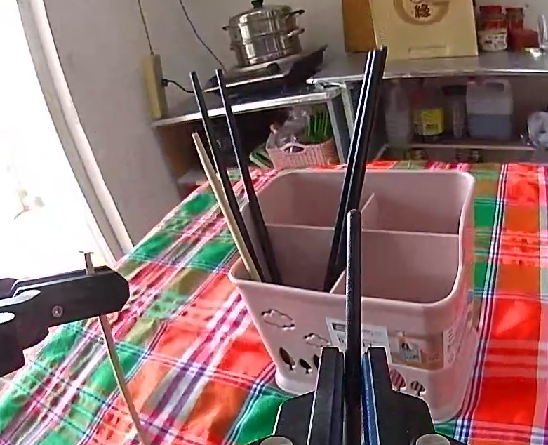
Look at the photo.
Let me know the depth of the spot at (394, 283).
26.3 cm.
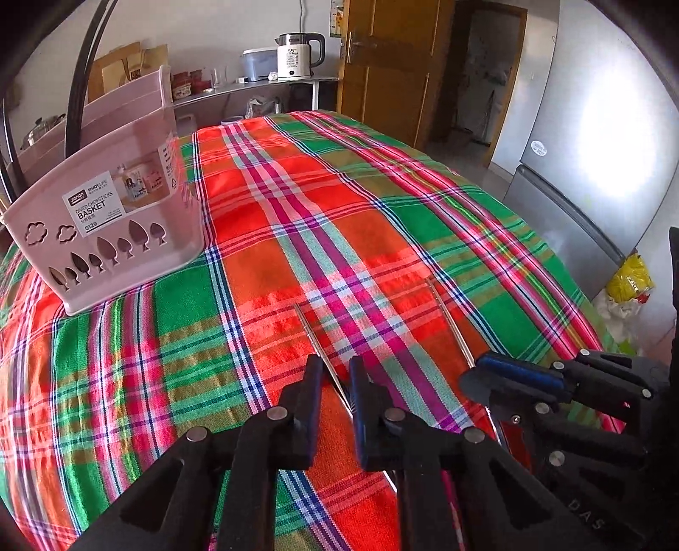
Let me know the depth of the pink basket at pixel (123, 221).
11.8 cm.
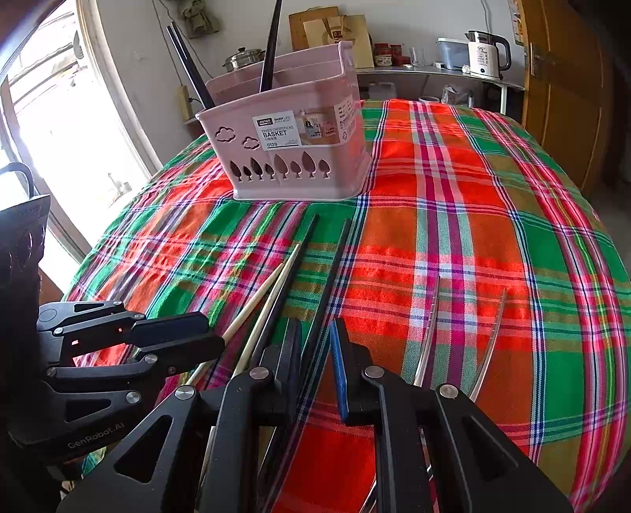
Let me know the depth of the cloth at pixel (473, 205).
17.0 cm.
